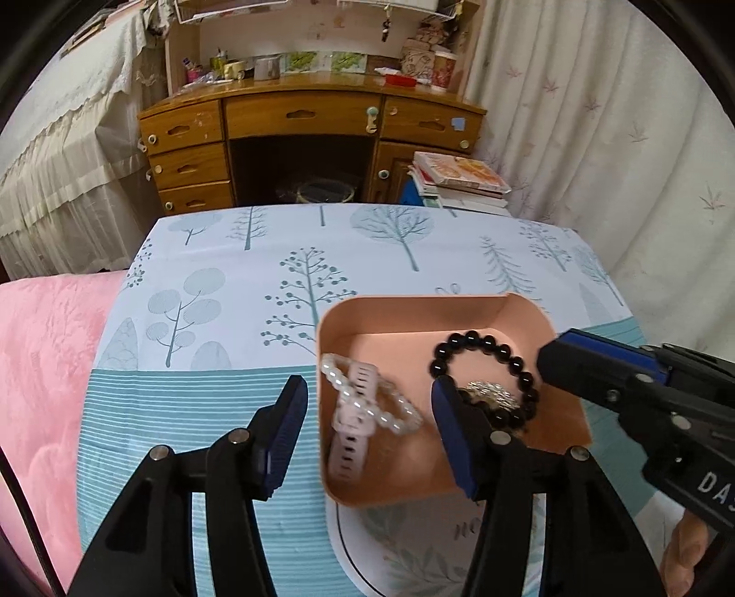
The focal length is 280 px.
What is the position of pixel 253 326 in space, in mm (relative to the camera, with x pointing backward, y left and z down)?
(-217, 91, 12)

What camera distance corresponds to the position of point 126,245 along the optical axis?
0.830 meters

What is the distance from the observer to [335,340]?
0.665 ft

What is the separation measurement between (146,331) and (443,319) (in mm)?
260

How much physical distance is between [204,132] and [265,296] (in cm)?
84.4

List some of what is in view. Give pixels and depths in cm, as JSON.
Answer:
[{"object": "desk", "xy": [300, 105], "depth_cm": 67.4}]

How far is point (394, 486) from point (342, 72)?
1.441 meters

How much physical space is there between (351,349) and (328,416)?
7.6 centimetres

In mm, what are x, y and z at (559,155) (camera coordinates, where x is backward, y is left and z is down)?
(-500, -487, -390)

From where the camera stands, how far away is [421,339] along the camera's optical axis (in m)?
0.224

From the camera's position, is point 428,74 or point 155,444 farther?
point 428,74

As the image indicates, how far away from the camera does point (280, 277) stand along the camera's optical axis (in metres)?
0.250

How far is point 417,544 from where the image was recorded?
13.2cm

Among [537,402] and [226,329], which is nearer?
[537,402]

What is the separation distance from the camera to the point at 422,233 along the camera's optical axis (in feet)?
1.021

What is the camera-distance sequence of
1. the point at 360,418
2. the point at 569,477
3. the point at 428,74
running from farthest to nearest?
the point at 428,74, the point at 360,418, the point at 569,477

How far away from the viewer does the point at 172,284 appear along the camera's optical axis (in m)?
0.231

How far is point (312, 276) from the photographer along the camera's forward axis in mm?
254
